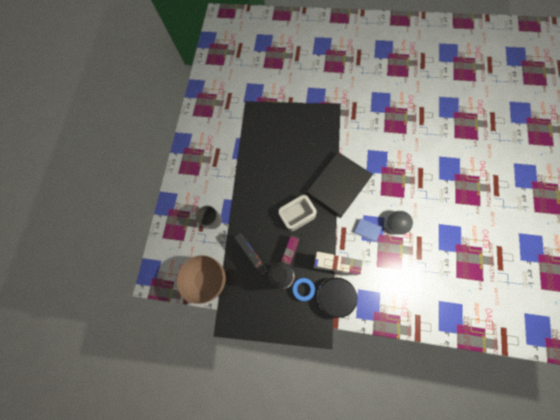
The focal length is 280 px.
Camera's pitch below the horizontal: 74°
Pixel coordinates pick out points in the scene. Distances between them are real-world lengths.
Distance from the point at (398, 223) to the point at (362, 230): 8.0 centimetres
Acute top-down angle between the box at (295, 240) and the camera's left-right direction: 69°
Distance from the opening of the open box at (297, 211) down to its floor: 2.8 centimetres
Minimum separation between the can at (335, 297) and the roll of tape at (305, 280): 0.7 centimetres
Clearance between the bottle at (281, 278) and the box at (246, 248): 1.0 centimetres
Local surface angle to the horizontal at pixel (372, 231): 0°
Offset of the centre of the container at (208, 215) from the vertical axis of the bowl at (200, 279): 14.4 centimetres
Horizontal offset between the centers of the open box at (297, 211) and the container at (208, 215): 21.2 centimetres
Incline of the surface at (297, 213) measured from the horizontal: 0°
